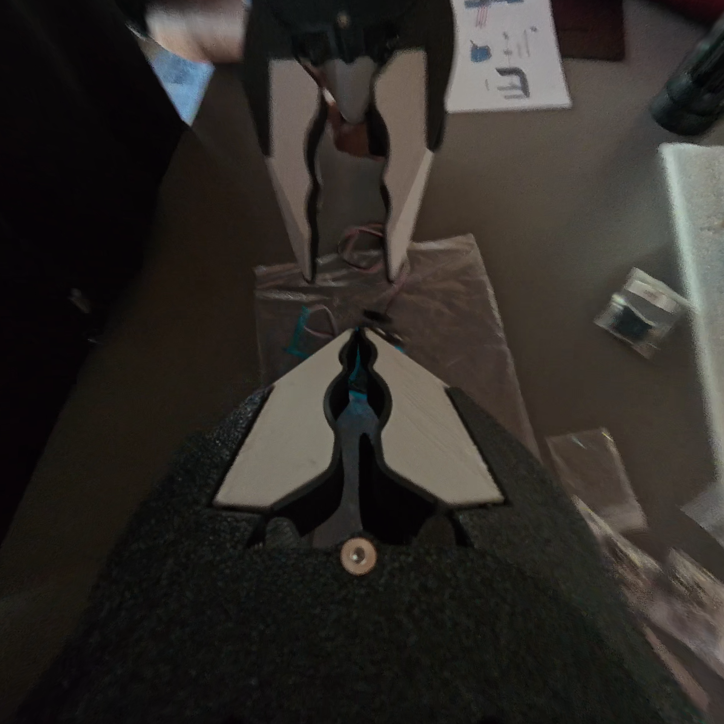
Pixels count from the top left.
**Question:** Would you say the surface at (445, 60) or the surface at (18, 276) is farther from the camera?
**Answer:** The surface at (18, 276).

**Question:** Seen from the camera, which is farther off, the surface at (213, 698) or the surface at (665, 26)?
**Answer:** The surface at (665, 26).

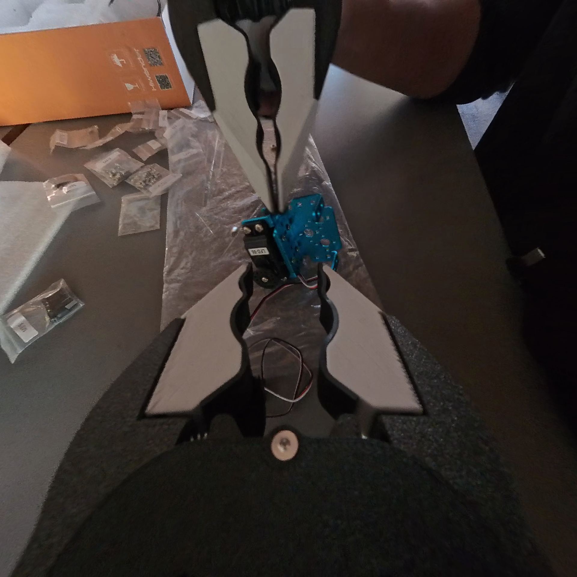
**Question:** Would you say the surface at (275, 395) or the surface at (444, 267) is farther from the camera?
**Answer:** The surface at (444, 267).

**Question:** Seen from the camera, which is farther off, the surface at (335, 236) or the surface at (472, 59)?
**Answer:** The surface at (472, 59).

